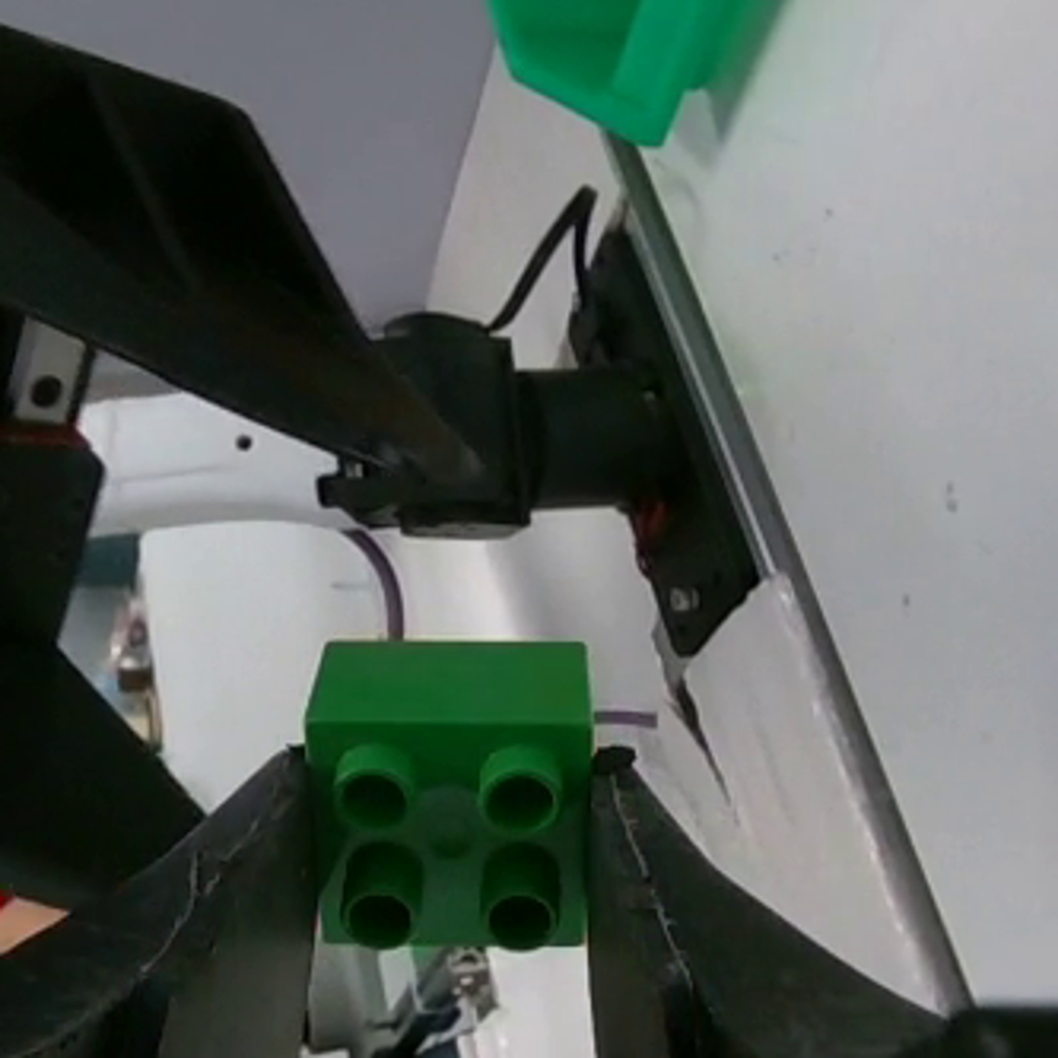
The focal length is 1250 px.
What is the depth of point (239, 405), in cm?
14.4
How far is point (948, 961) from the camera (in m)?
0.407
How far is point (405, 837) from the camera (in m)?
0.140
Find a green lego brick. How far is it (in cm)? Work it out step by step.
Position in the image: (449, 795)
Endpoints: (449, 643), (449, 945)
Span in the image = 945 − 643 = 302 px
Physical span ≈ 3.5 cm
Depth = focal length × physical span / span in the image = 1250 × 3.5 / 302 = 14.5 cm
